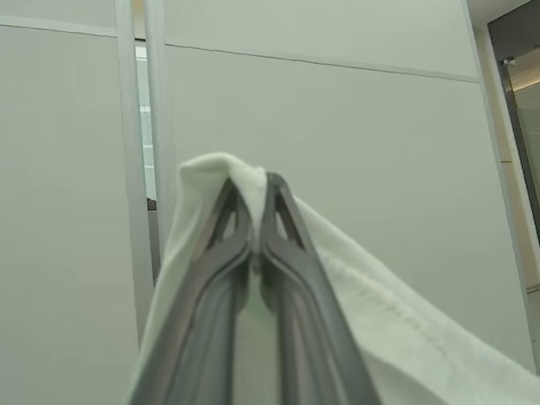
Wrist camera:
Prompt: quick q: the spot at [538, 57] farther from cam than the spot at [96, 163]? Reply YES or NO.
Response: YES

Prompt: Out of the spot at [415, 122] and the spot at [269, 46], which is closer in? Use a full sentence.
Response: In the depth comparison of the spot at [415, 122] and the spot at [269, 46], the closer one is the spot at [269, 46].

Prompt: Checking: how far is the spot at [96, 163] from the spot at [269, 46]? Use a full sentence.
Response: The spot at [96, 163] and the spot at [269, 46] sit about 429mm from each other.

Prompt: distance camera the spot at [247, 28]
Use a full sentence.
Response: The spot at [247, 28] lies at roughly 828mm from the camera.

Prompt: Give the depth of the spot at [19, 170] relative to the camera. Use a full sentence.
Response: The camera is separated from the spot at [19, 170] by 589mm.

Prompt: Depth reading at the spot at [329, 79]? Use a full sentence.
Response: The camera sees the spot at [329, 79] at a depth of 921mm.

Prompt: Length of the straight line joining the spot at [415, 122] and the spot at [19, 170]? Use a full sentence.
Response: From the spot at [415, 122] to the spot at [19, 170] it is 873mm.

